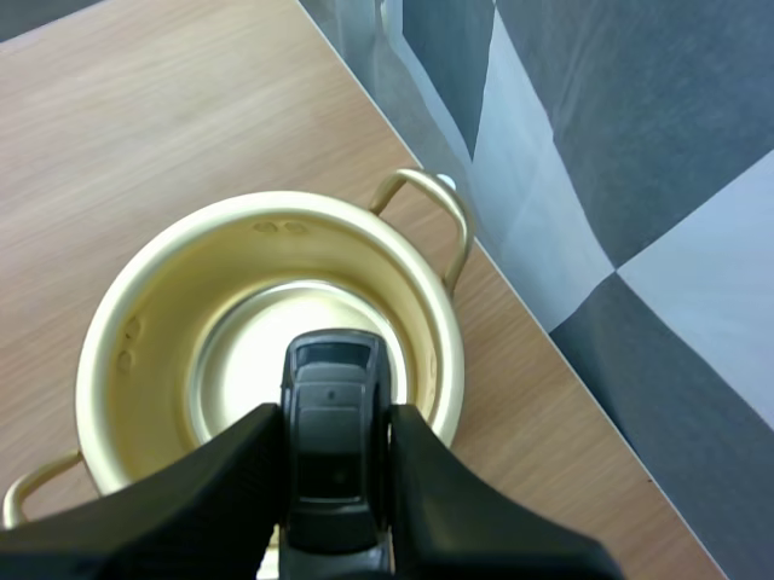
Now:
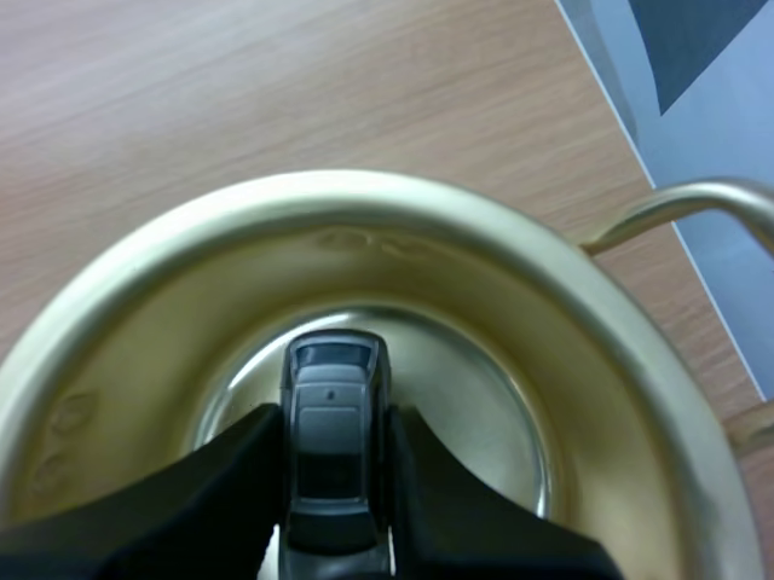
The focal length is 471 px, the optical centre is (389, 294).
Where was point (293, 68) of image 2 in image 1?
[234, 160]
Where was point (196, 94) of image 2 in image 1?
[179, 181]
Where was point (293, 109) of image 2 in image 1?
[236, 181]
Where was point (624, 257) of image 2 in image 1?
[433, 235]
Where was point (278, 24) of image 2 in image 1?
[223, 138]
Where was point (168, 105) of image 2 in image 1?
[163, 189]
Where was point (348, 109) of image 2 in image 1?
[267, 177]
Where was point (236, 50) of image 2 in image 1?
[200, 154]
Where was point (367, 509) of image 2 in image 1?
moved
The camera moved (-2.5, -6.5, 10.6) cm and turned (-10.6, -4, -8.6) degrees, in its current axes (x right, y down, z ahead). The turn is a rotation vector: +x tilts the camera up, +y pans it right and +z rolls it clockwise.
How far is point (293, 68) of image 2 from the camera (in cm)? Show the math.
Same point in image 1: (234, 160)
Lens distortion: small
Without the rotation = (234, 160) rotated by (10.6, 4, 8.6) degrees = (289, 42)
Shift in y = 42 - 68 = -26 px
Pixels from centre = 42 - 294 = -252 px
Depth = (focal length · move down - pixels from centre · move ahead) / shift = (471 · (-6.5) - (-252) · 10.6) / (-26) = (-3061.5 - (-2671.2)) / (-26) = -390.3 / (-26) = 15.0 cm
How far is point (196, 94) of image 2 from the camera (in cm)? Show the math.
Same point in image 1: (179, 181)
Lens distortion: small
Without the rotation = (179, 181) rotated by (10.6, 4, 8.6) degrees = (231, 58)
Shift in y = 58 - 94 = -36 px
Pixels from centre = 58 - 294 = -236 px
Depth = (focal length · move down - pixels from centre · move ahead) / shift = (471 · (-6.5) - (-236) · 10.6) / (-36) = (-3061.5 - (-2501.6)) / (-36) = -559.9 / (-36) = 15.6 cm
